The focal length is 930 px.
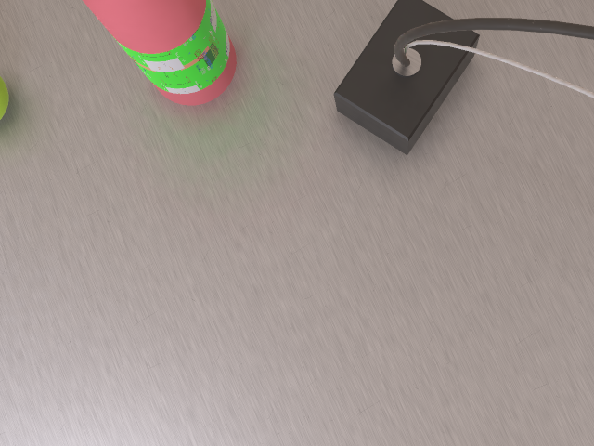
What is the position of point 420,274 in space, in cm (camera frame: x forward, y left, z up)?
(87.2, -11.7, -4.9)

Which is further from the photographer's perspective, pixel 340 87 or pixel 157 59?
pixel 340 87

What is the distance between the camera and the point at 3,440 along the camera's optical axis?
88.7 centimetres

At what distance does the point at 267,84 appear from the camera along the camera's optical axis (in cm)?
91.5

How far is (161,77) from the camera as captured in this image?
2.730 feet

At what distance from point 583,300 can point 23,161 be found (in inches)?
21.97

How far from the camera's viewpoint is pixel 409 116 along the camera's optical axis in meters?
0.832

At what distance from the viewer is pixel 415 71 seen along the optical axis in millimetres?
833

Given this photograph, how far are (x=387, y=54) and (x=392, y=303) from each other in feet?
0.757

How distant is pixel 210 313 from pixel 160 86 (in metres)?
0.219

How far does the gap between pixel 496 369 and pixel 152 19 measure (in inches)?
17.22

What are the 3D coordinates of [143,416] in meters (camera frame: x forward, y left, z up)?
(0.878, 0.145, -0.182)

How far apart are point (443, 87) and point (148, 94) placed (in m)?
0.294

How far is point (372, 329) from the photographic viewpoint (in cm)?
86.9

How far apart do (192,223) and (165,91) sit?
0.422ft

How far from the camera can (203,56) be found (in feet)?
2.672

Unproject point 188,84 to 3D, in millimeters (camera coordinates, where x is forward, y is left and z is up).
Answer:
(853, 99, 127)

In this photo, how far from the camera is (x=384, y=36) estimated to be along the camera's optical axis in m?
0.846

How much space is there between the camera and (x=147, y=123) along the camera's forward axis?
3.020 feet
